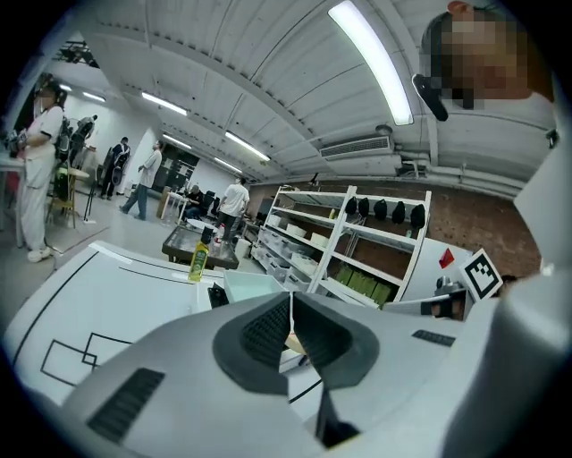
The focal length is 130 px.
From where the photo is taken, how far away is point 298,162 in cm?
354.8

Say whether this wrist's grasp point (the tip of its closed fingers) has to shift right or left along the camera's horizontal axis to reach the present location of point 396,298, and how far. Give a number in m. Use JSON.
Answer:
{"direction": "right", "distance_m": 1.058}

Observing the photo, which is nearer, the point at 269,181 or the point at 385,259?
the point at 385,259

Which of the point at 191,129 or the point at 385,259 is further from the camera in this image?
the point at 191,129

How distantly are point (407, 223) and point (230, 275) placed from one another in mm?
2221

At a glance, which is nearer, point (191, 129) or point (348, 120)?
point (348, 120)

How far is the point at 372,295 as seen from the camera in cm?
137.3

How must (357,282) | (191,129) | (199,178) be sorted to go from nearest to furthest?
(357,282) → (191,129) → (199,178)

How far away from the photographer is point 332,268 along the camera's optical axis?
219.1cm

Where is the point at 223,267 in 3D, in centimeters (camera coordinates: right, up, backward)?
(-52.8, -32.8, -101.7)

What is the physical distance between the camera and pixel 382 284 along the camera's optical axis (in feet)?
4.423

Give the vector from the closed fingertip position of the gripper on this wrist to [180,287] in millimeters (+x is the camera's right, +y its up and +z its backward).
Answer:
(-359, -145, -240)

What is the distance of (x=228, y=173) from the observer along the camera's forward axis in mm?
5265

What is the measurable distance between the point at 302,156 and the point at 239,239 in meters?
2.601

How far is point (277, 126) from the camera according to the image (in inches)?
92.97

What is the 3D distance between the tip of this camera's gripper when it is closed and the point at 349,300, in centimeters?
165.8

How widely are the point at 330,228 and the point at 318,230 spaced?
28.5 cm

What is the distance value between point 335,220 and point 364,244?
688mm

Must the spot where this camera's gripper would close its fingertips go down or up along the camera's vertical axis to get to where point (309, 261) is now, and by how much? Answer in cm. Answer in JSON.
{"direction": "down", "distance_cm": 47.9}

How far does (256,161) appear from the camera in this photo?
4439 mm

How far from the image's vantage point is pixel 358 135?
1805 millimetres

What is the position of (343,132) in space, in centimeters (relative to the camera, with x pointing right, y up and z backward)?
(93.7, 160.0, -191.5)

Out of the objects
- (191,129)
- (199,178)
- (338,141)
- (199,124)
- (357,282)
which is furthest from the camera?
(199,178)

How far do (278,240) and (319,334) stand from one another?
8.208ft

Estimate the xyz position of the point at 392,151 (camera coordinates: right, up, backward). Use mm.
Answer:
(1490, 1079, -1485)

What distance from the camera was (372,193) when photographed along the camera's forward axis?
2.156 metres

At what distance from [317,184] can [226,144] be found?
3394 mm
